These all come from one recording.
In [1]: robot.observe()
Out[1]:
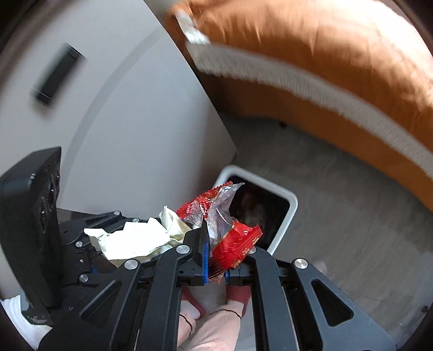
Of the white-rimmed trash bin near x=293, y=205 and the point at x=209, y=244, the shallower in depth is the point at x=209, y=244.
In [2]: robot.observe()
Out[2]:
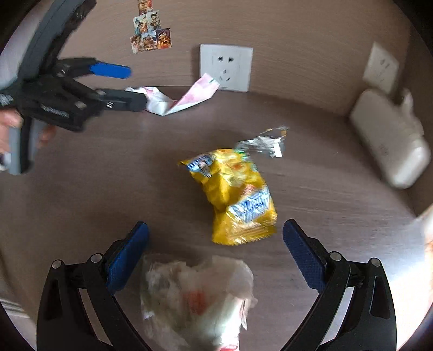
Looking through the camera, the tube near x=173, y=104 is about 22 cm away.
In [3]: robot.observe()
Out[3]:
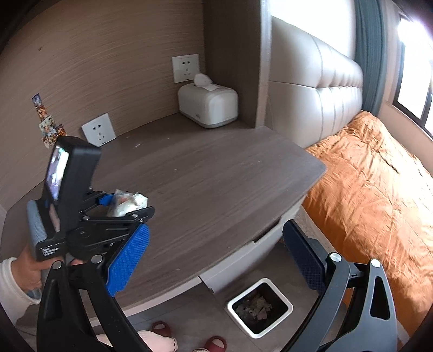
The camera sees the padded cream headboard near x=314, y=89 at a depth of 54 cm.
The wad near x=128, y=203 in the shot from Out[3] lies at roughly 20 cm from the camera.
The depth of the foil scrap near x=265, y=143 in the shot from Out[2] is 14 cm.
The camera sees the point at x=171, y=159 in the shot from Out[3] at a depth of 33 cm.
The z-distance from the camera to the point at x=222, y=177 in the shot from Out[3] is 29 cm.
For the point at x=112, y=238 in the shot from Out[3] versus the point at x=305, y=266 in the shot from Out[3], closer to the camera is the point at x=305, y=266 in the shot from Out[3].
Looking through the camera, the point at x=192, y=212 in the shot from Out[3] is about 24 cm away.
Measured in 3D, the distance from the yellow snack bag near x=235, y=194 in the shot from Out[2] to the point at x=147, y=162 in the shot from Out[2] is 10 cm.
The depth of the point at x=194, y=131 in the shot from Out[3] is 41 cm.
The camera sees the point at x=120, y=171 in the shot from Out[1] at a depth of 25 cm.
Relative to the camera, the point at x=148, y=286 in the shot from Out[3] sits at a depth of 16 cm.
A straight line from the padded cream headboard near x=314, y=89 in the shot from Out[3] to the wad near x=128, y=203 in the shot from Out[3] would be 75 cm long.
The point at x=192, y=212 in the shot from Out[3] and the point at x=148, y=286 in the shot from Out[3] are 13 cm apart.
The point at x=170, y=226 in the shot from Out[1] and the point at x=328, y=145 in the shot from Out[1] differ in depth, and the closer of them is the point at x=170, y=226 in the shot from Out[1].
